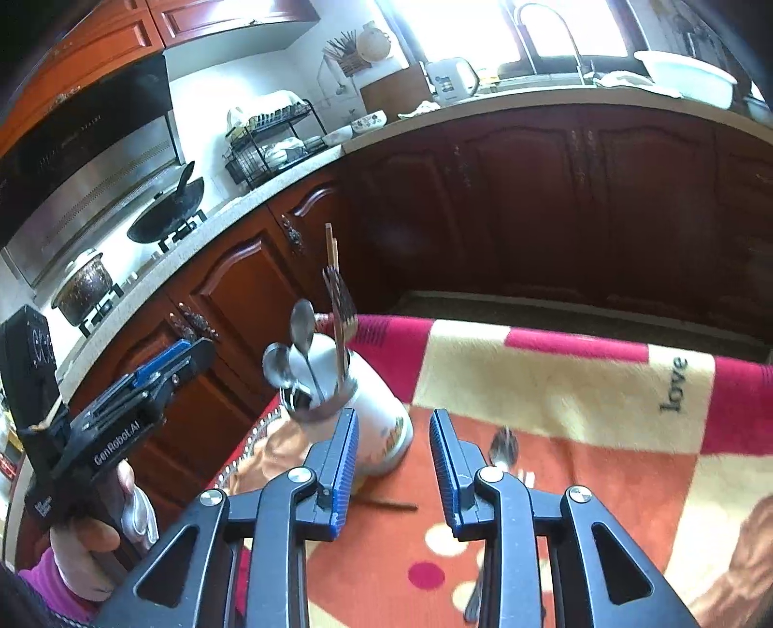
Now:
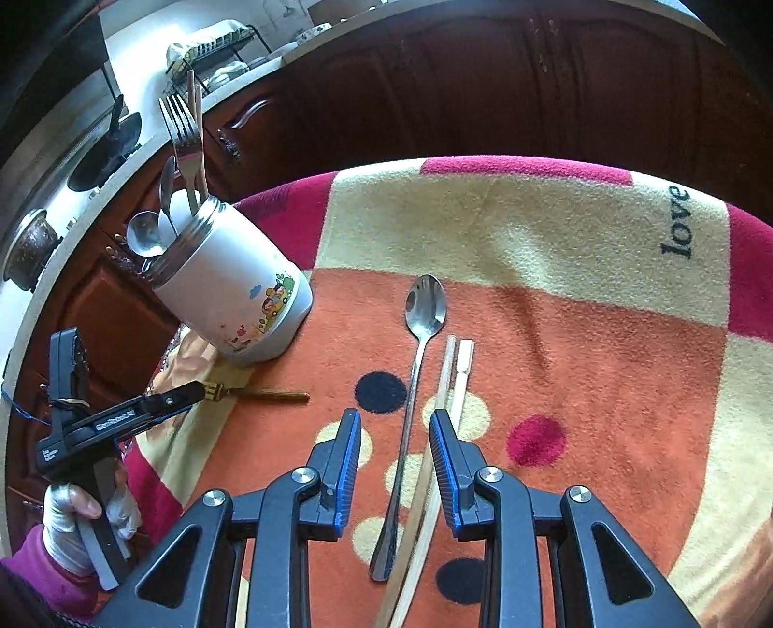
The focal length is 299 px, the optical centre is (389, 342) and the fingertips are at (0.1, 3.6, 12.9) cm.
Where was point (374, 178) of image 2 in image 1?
[468, 342]
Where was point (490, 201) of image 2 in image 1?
[551, 375]
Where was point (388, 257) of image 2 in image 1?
[476, 407]
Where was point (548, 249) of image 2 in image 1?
[586, 412]
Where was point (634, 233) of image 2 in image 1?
[643, 399]
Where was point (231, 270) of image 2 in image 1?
[370, 418]
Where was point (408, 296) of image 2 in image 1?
[493, 442]
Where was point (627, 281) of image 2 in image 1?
[634, 433]
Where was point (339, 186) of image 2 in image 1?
[437, 340]
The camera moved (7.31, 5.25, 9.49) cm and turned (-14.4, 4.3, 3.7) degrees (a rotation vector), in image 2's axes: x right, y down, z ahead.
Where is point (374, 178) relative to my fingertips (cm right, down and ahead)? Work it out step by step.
Match in image 1: (468, 342)
Lens distortion: too large to triangulate
Depth by eye ≈ 23.0 cm
Right of the camera ≈ -1.3 cm
Down from the camera ≈ -14.2 cm
From the fingertips = (right, down, depth) - fingertips = (-1.3, -14.2, 23.0) - (0.1, 3.6, 12.9) = (-1.4, -17.8, 10.1) cm
Between the fingers? no
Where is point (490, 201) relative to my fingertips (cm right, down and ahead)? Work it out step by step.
Match in image 1: (551, 375)
Lens distortion: too large to triangulate
Depth by eye ≈ 18.2 cm
Right of the camera ≈ 7.0 cm
Down from the camera ≈ -9.8 cm
From the fingertips = (right, down, depth) - fingertips = (7.0, -9.8, 18.2) - (0.1, 3.6, 12.9) = (6.9, -13.4, 5.3) cm
Between the fingers? no
